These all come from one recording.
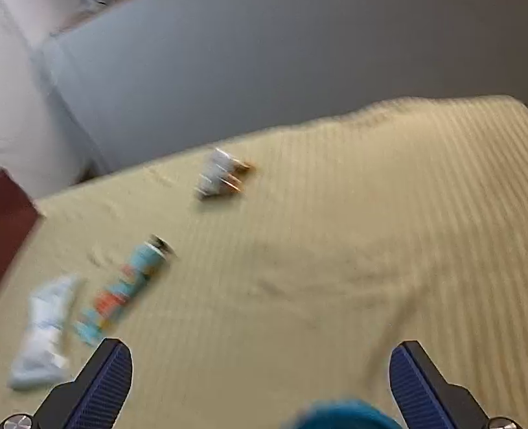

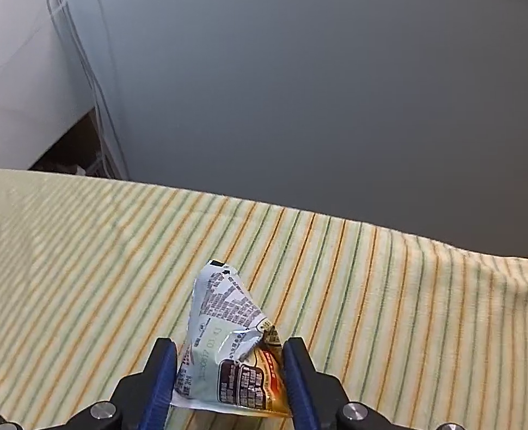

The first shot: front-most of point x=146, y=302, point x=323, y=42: point x=146, y=302
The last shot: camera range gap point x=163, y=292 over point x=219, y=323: 5.0 centimetres
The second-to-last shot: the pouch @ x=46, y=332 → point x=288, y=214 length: 24.6 centimetres
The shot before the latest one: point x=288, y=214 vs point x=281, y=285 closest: point x=281, y=285
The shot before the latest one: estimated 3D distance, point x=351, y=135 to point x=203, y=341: 25.8 centimetres
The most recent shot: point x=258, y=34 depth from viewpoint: 45.7 centimetres
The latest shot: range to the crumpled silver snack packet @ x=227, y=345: 10.3 centimetres
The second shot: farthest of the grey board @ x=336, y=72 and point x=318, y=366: the grey board @ x=336, y=72
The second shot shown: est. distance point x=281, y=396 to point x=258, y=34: 49.0 centimetres
